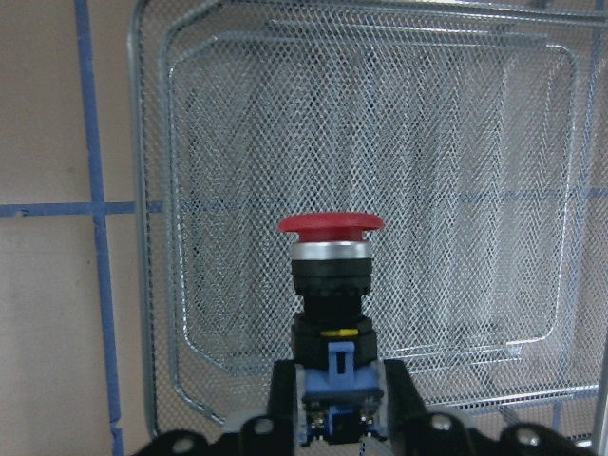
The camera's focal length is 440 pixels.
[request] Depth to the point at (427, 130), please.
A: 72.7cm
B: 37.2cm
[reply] B
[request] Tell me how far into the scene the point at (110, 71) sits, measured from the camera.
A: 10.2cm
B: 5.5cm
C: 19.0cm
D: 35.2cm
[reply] D
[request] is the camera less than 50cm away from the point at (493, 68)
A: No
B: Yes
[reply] B
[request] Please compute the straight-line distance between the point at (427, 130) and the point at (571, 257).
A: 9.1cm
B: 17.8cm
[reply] B
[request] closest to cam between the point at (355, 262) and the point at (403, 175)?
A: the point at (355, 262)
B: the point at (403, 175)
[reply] A
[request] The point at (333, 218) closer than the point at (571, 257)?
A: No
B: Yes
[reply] B
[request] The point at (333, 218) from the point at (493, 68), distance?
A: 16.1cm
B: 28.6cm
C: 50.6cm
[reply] B
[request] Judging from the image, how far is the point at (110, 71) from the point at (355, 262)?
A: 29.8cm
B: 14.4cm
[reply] A
